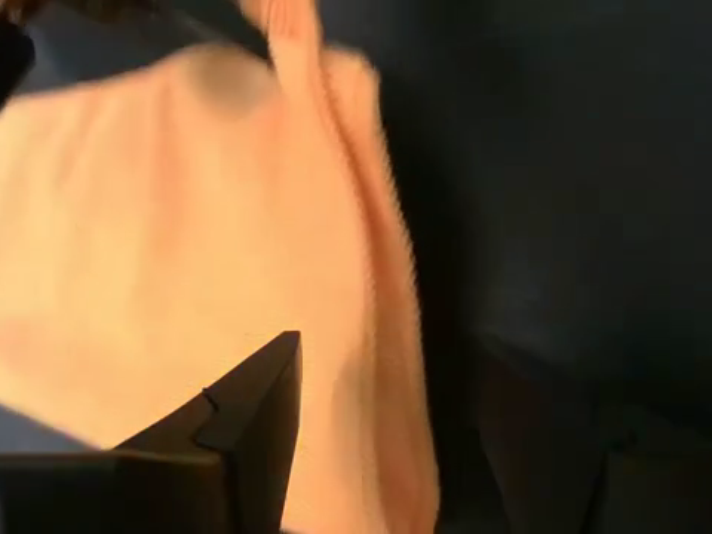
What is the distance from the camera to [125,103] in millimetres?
216

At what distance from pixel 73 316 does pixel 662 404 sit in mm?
210

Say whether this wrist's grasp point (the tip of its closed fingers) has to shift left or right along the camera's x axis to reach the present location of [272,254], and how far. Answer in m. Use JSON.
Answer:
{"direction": "left", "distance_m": 0.035}

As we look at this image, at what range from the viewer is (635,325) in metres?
0.112

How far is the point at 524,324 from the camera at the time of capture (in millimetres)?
122

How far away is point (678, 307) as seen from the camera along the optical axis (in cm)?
10.9

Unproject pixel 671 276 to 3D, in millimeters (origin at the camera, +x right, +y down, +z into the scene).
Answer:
(72, 2, 112)

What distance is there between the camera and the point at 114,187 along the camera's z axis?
0.207 m

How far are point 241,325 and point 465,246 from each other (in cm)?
7.8

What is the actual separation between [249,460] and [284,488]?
0.93 inches

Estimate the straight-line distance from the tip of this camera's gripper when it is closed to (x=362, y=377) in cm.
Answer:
2.5

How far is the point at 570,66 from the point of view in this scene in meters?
0.135

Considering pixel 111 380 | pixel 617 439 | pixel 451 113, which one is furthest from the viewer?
pixel 111 380

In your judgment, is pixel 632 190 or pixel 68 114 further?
pixel 68 114

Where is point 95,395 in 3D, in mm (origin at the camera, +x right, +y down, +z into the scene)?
(-102, 50, 183)

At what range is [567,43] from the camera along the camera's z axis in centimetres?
13.7

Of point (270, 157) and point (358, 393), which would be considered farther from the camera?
point (270, 157)

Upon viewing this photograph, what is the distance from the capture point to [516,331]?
123mm

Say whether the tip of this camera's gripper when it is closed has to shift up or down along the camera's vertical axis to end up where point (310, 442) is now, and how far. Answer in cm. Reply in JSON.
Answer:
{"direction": "down", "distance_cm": 3.1}

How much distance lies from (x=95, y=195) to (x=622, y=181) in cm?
20.5

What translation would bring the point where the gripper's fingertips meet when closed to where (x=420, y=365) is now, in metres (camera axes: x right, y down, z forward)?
(0.011, 0.007, 0.022)

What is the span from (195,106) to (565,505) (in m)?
0.186

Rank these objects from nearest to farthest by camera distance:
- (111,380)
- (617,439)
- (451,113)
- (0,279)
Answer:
1. (617,439)
2. (451,113)
3. (111,380)
4. (0,279)

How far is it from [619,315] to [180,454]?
0.102m

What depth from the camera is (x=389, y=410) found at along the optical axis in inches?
5.05

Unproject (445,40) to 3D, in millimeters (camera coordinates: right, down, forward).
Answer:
(29, -72, 155)
